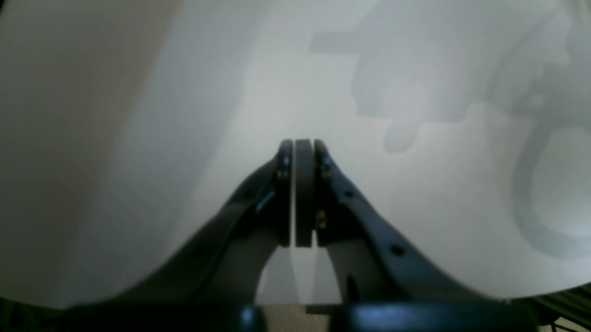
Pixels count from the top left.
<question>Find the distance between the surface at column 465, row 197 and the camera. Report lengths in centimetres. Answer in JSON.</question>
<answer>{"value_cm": 16.2}</answer>
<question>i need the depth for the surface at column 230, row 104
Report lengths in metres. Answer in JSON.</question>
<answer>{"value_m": 0.191}</answer>
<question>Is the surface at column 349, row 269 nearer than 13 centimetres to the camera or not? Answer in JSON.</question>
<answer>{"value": true}</answer>
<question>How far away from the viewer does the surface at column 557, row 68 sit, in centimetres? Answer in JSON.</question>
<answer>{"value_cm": 15.8}</answer>
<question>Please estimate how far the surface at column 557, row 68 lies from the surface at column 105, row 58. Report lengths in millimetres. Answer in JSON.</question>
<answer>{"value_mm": 335}</answer>
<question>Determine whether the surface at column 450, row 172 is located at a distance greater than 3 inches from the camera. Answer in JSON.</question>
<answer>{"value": true}</answer>
